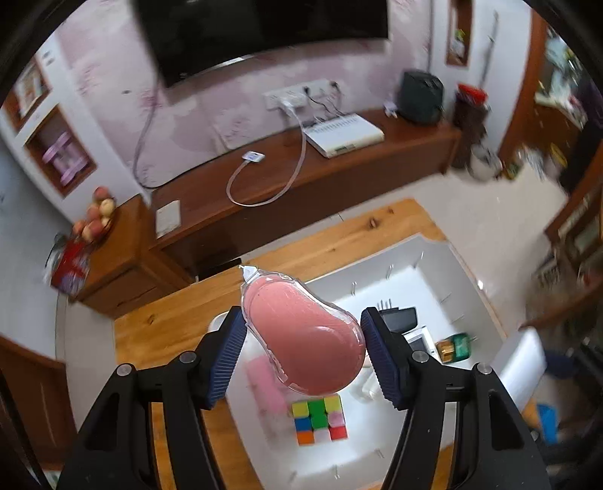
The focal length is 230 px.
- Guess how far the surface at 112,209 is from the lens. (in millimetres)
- Approx. 713 millimetres.
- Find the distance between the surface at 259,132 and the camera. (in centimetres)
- Approx. 102.6 centimetres.
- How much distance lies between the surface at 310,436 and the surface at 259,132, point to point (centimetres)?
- Approx. 117.1 centimetres.
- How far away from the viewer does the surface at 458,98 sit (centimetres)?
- Approx. 90.9 centimetres.
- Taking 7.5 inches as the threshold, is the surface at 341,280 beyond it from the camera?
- Yes.
